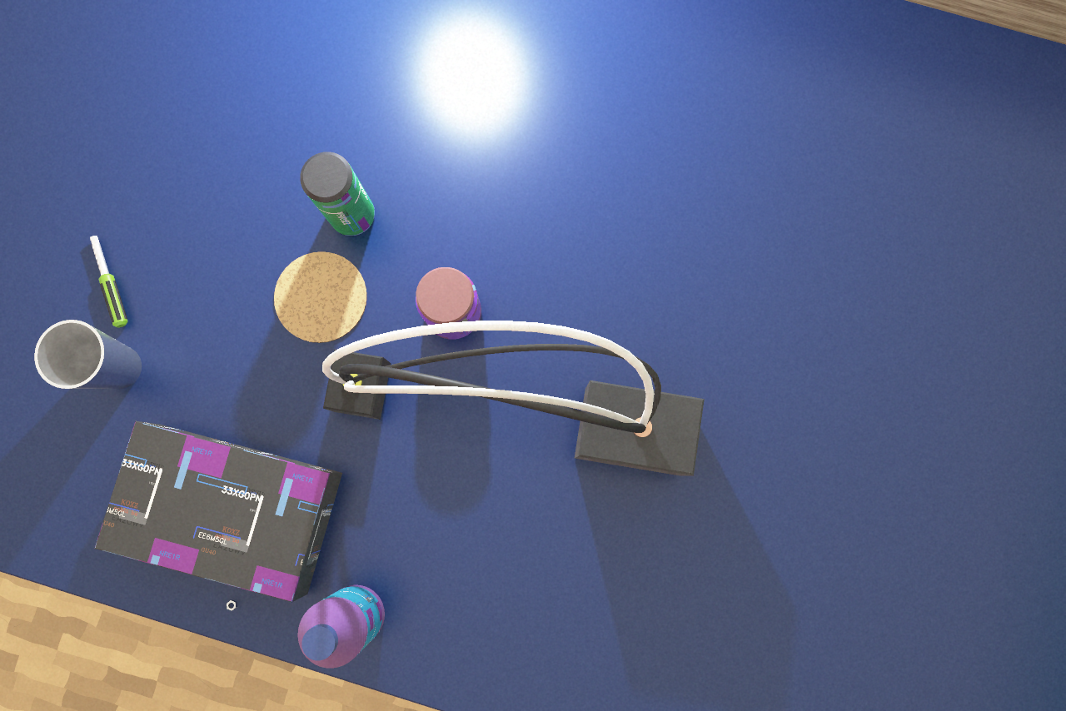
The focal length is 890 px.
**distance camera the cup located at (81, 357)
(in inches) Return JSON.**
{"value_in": 38.0}

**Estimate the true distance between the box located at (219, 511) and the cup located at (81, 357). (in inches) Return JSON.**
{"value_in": 9.2}

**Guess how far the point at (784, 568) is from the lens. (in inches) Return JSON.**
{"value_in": 38.2}

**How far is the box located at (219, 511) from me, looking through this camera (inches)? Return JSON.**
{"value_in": 36.1}

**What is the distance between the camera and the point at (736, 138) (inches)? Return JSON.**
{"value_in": 40.8}

